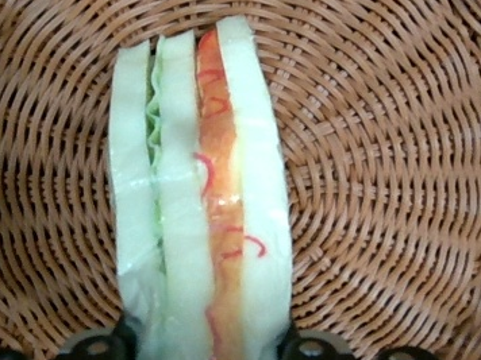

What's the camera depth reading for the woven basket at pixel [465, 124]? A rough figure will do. About 20 cm from the camera.
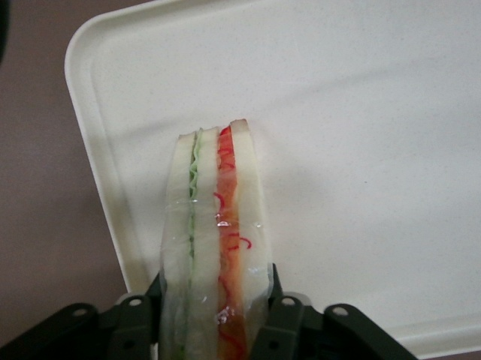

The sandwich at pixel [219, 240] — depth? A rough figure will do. Looks like 13 cm.
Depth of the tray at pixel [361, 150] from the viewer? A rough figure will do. About 20 cm.
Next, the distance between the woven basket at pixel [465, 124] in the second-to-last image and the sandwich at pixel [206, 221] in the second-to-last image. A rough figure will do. It's about 12 cm.
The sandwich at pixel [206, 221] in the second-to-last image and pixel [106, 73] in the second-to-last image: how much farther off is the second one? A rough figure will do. Pixel [106, 73] in the second-to-last image is 6 cm farther back.
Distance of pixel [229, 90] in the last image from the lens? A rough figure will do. Close to 19 cm.
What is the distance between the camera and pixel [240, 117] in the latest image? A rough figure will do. Close to 19 cm.
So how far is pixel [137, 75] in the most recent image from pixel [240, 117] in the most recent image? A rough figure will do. My estimate is 7 cm.
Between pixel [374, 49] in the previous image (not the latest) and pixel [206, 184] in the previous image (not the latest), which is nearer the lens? It's pixel [206, 184] in the previous image (not the latest).
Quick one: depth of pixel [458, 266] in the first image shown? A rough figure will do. It's about 21 cm away.
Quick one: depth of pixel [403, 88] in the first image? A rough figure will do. Roughly 20 cm from the viewpoint.
